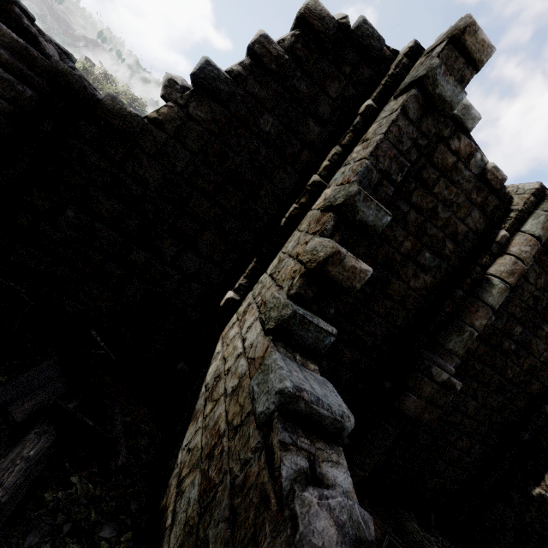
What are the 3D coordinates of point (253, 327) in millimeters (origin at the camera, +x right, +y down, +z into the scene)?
(-301, 767, 3926)

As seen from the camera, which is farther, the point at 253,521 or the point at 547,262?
the point at 547,262

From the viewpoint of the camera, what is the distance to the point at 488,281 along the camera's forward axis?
6.20 meters

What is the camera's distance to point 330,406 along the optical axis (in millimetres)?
2465

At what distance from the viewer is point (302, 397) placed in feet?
7.64

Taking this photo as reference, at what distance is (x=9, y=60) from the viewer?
11.4 feet

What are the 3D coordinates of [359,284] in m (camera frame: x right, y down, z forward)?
(1.14, 0.14, 3.66)

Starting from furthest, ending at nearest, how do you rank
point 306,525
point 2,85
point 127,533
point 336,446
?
point 2,85, point 127,533, point 336,446, point 306,525

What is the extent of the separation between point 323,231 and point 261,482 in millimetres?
2959

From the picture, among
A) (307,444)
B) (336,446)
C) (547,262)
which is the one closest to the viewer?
(307,444)

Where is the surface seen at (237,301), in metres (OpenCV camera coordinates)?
(-0.69, 0.52, 5.16)

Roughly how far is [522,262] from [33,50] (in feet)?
31.1

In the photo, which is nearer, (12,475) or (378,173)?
(12,475)

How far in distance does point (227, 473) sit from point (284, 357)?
3.65 feet

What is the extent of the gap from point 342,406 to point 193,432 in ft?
6.80

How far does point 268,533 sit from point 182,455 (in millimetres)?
2145

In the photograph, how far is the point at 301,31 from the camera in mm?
4773

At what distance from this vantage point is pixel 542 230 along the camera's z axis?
611cm

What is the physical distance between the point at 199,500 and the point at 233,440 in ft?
1.85

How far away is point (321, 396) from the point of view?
250 centimetres

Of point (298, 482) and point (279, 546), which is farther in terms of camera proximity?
point (298, 482)

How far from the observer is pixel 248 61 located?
185 inches

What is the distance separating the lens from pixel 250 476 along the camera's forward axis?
82.6 inches
